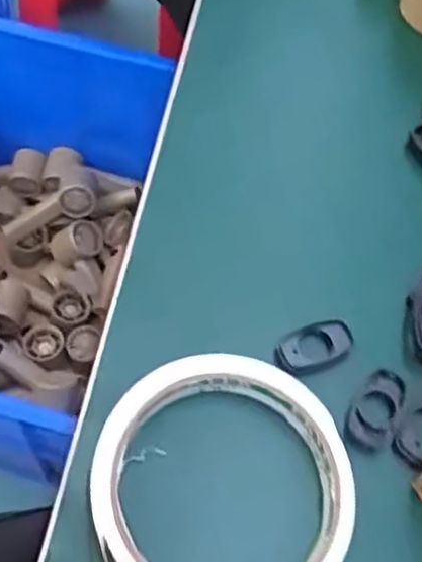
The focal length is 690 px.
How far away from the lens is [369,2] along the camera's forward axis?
1.359 feet

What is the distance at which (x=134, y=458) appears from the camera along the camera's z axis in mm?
265

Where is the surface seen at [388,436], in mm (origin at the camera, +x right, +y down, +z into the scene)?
(68, 60, 279)

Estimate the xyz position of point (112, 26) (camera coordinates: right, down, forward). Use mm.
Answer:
(-192, -497, 1316)

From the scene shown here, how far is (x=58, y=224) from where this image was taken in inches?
38.26

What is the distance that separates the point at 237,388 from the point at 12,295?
29.88 inches

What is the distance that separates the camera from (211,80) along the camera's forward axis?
390 millimetres

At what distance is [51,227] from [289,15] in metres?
0.65

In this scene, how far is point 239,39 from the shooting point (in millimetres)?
396

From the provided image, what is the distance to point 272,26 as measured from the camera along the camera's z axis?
0.41 m

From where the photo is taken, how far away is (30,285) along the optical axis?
1.01 m

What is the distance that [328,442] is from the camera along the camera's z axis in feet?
0.86

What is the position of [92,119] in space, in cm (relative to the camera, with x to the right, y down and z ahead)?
(-17.9, -24.3, 101.7)

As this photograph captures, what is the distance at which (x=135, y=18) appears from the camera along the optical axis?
131.2 centimetres

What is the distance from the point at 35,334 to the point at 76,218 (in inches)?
6.69

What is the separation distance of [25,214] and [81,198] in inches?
3.97
